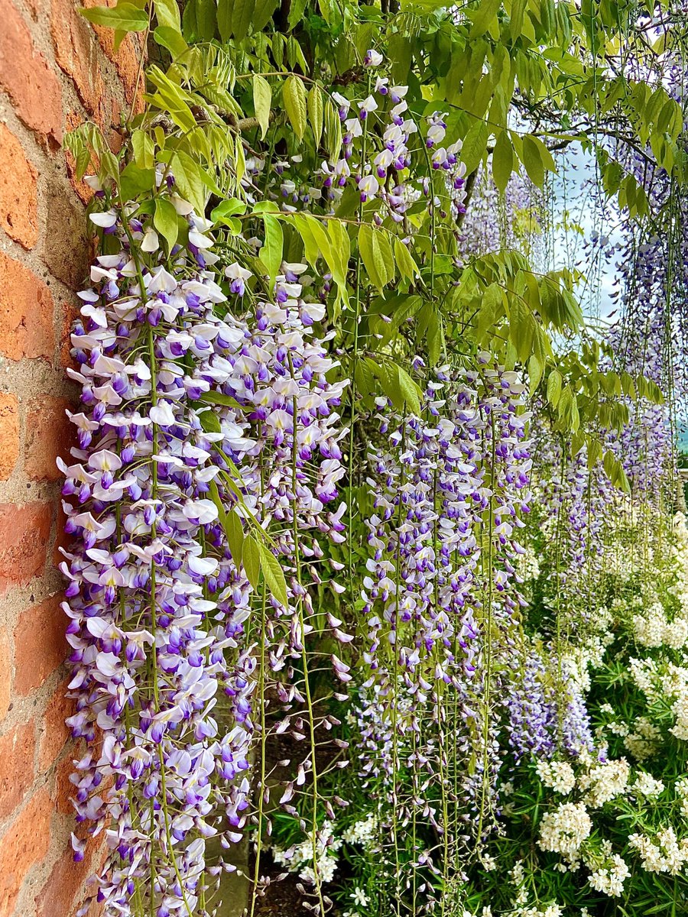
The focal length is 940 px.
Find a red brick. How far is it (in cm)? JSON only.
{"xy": [38, 643], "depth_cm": 64.5}
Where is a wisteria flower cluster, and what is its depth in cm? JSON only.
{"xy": [182, 559], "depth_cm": 63.8}
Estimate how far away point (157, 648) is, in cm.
63.9
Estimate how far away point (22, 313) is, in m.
0.612
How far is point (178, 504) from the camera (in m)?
0.634
